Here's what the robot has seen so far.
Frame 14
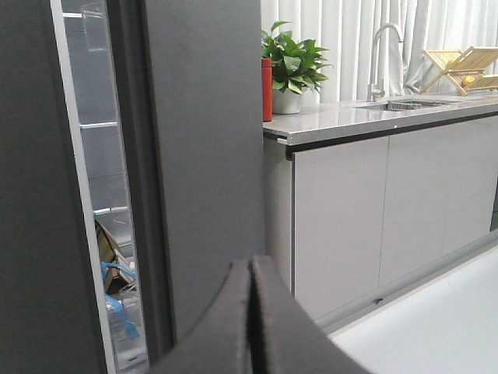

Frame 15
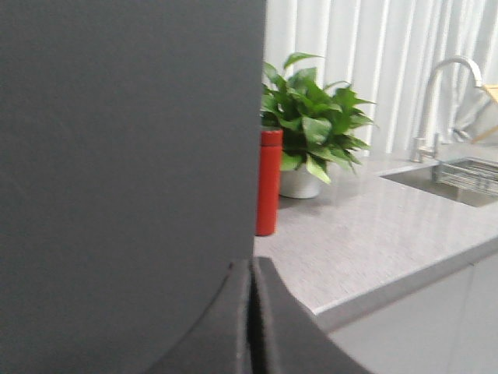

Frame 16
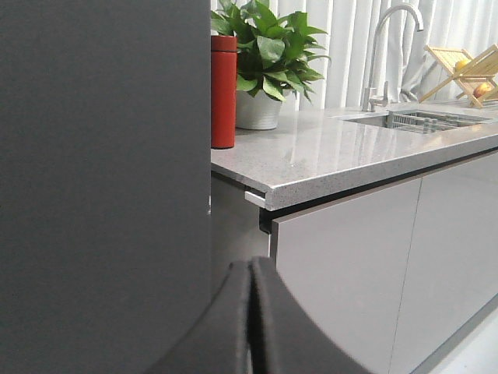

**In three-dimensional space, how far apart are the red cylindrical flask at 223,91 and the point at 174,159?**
Looks like 41.5 centimetres.

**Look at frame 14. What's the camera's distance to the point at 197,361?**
I'd estimate 6.4 centimetres.

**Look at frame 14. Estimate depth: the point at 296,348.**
Looks like 6.9 centimetres.

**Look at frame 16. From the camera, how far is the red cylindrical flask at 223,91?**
About 83.1 centimetres from the camera.

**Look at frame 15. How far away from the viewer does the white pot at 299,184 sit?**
I'd say 102.0 centimetres.

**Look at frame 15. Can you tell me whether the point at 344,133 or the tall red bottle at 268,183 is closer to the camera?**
The tall red bottle at 268,183 is nearer.

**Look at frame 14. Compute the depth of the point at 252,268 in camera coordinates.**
10.4 centimetres or so.

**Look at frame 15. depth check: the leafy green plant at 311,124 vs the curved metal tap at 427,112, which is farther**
The more distant is the curved metal tap.

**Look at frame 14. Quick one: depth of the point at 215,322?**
The depth is 7.7 centimetres.

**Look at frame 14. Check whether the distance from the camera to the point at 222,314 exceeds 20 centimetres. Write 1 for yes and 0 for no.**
0

